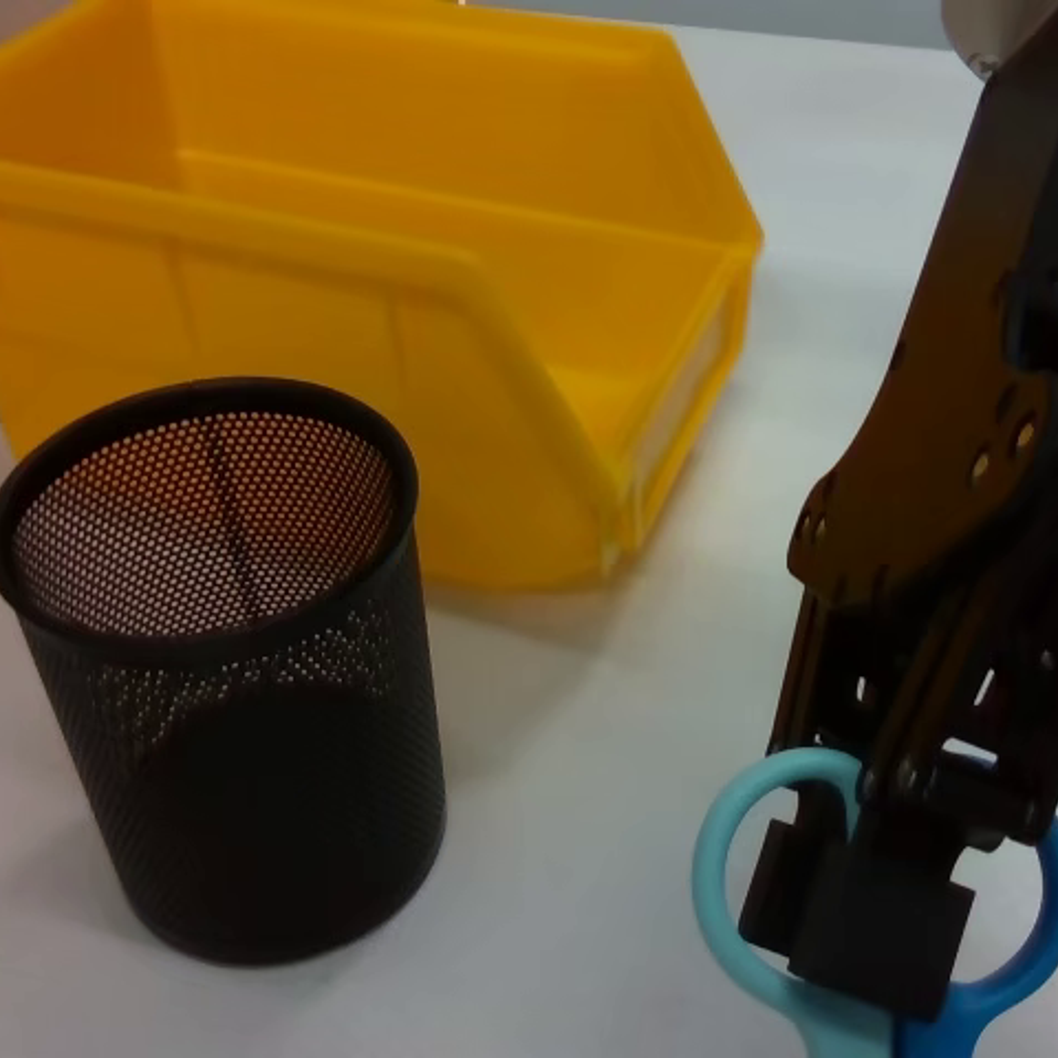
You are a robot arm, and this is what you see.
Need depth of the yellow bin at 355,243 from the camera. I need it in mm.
About 311mm from the camera.

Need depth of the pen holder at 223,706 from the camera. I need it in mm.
About 249mm from the camera.

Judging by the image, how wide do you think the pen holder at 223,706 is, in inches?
roughly 3.0in

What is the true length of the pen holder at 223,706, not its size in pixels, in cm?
I make the pen holder at 223,706 about 13.0cm.

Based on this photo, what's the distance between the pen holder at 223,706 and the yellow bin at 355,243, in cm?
It's about 11.8cm.

